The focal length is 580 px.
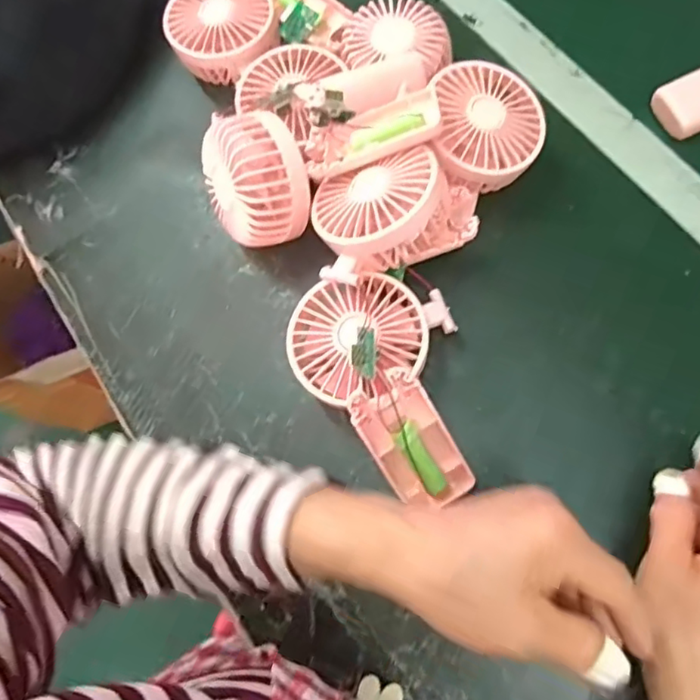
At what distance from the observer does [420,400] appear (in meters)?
0.353

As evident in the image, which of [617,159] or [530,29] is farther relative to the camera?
[530,29]

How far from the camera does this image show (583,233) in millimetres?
403

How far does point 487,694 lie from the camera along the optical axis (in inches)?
13.73

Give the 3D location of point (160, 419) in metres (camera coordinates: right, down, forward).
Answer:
(-0.128, 0.045, 0.424)

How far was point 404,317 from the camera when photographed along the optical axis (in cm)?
37.5

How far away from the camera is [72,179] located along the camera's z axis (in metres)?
0.477

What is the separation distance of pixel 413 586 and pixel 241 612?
0.171 metres

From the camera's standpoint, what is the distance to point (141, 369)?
1.413 feet

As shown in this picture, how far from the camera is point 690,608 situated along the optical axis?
292 mm

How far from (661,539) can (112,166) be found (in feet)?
1.558

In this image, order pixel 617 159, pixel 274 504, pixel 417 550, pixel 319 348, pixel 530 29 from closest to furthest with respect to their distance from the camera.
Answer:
pixel 417 550 → pixel 274 504 → pixel 319 348 → pixel 617 159 → pixel 530 29

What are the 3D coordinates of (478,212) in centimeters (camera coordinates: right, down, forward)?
(9.6, -10.4, 41.9)

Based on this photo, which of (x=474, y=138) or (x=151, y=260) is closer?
(x=474, y=138)

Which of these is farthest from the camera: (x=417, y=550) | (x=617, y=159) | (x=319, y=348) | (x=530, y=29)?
(x=530, y=29)

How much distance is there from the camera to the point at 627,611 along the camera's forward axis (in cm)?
25.3

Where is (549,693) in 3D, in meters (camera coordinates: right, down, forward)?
(0.116, 0.194, 0.342)

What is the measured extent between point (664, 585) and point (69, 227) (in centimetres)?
47.1

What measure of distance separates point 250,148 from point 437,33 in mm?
183

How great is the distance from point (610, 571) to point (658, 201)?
0.283 meters

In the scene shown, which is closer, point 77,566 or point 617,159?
point 77,566

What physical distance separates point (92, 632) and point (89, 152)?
1.615 feet

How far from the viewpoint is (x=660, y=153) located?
1.365 ft
